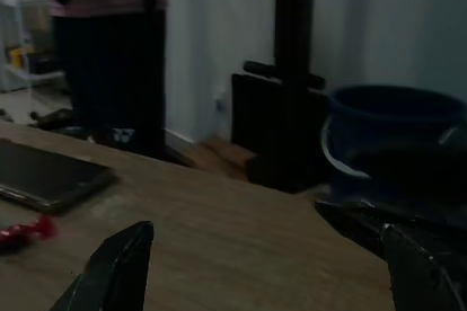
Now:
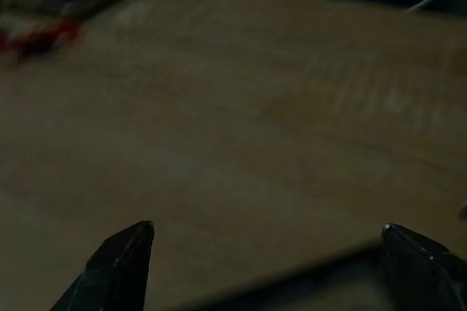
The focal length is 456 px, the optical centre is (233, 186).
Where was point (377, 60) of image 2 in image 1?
[328, 277]
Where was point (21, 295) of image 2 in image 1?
out of view
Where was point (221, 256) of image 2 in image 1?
out of view
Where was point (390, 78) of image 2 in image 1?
[337, 302]
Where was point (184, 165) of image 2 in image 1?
out of view
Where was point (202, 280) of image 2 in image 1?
out of view
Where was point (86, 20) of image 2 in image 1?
[63, 216]
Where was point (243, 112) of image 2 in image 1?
out of view
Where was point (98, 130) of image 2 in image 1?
out of view
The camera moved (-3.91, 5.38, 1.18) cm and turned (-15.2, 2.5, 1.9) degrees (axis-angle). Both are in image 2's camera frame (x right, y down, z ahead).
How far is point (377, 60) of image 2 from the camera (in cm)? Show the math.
Same point in image 1: (328, 277)
Lens distortion: small
Corrected for the turn = (328, 277) rotated by (15.2, -2.5, -1.9) degrees = (307, 152)
Parallax in y = 152 - 60 = 92 px
Pixels from centre = 152 - 186 = -34 px
Depth = (focal length * move down - pixels from centre * move ahead) / parallax = (456 * 5.38 - (-34) * 1.18) / 92 = (2453.28 - (-40.12)) / 92 = 2493.4 / 92 = 27.1 cm
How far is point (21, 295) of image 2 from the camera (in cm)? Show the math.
Same point in image 1: out of view, so can't triangulate
Estimated depth ≈ 15.4 cm
